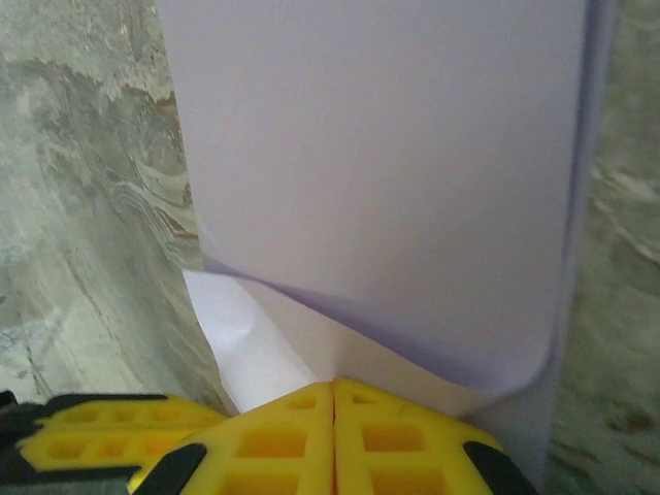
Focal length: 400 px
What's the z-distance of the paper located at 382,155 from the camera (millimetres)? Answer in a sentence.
The z-distance from the camera to the paper located at 382,155 is 72 millimetres.
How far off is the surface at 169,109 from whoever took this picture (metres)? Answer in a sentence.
From the lens, the surface at 169,109 is about 0.12 metres away.
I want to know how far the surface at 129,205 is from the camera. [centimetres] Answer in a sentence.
The z-distance from the camera to the surface at 129,205 is 16 centimetres.
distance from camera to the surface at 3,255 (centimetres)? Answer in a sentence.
The range from the camera to the surface at 3,255 is 50 centimetres.
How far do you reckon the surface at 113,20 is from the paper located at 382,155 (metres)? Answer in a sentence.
Between the surface at 113,20 and the paper located at 382,155, the distance is 0.12 metres.
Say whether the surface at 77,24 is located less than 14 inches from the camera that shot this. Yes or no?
yes
